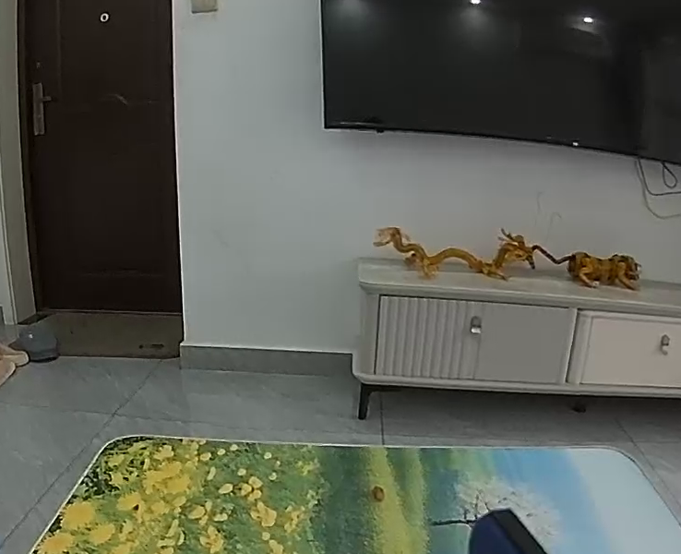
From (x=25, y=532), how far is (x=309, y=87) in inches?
57.82

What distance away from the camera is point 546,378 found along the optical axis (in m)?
1.579

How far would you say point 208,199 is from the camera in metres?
1.802

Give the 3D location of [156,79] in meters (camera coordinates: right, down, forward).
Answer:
(-0.772, -0.888, 2.304)

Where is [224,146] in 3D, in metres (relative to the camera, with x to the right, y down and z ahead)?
(-0.358, -0.423, 1.761)

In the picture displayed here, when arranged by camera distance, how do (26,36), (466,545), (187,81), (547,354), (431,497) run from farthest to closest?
(26,36) → (187,81) → (547,354) → (431,497) → (466,545)

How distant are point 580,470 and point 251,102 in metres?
1.500

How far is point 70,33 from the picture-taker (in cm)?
226.7

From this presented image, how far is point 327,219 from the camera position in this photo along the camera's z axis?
179.1 cm

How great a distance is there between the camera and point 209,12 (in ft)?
5.484

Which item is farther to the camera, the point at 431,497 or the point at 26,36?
the point at 26,36

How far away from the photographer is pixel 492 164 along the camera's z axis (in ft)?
5.667

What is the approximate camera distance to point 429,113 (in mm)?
1650

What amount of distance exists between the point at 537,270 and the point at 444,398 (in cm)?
50.3

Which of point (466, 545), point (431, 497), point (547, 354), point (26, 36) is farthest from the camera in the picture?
point (26, 36)

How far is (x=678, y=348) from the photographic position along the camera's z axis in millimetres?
1544

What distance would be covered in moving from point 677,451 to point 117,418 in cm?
171.1

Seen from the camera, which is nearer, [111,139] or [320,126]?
[320,126]

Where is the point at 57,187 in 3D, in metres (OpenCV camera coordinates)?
(-1.311, -0.453, 2.423)

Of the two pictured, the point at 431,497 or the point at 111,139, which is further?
the point at 111,139

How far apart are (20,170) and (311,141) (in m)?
1.534

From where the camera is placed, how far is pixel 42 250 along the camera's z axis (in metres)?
2.493

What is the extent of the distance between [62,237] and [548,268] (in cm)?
212.0
